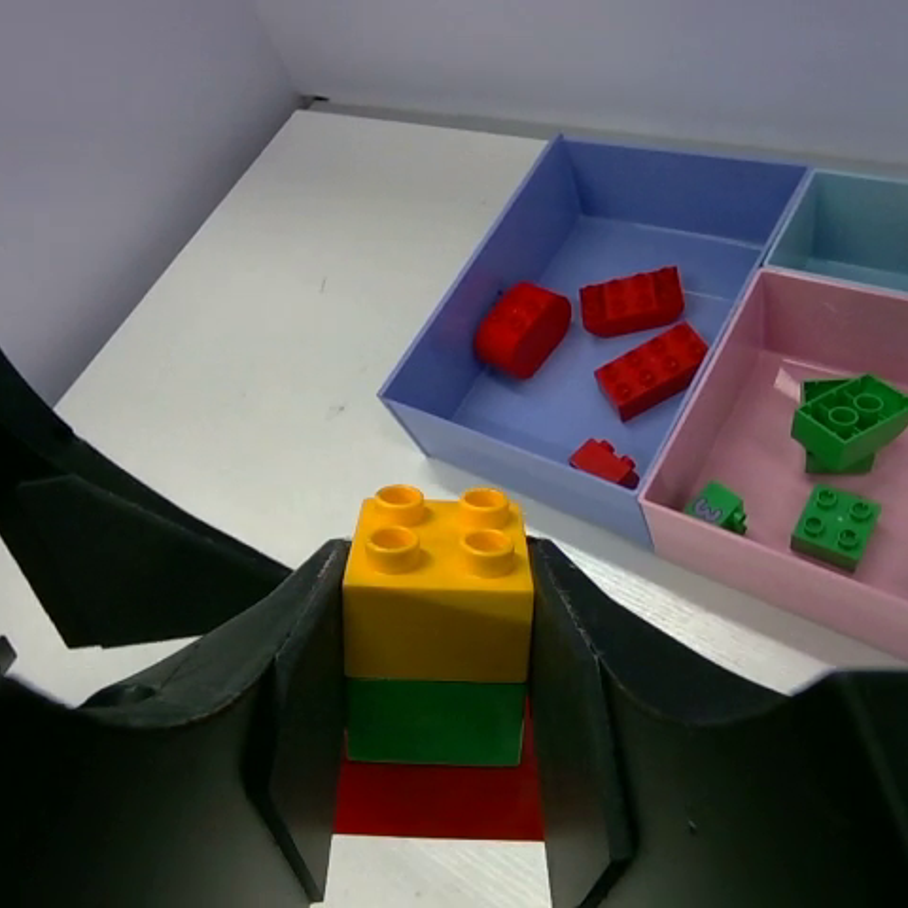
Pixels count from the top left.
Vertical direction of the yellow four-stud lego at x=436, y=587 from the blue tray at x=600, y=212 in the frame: down
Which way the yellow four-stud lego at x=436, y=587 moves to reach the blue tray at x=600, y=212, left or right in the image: right.
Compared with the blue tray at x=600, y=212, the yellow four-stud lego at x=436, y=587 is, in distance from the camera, closer.
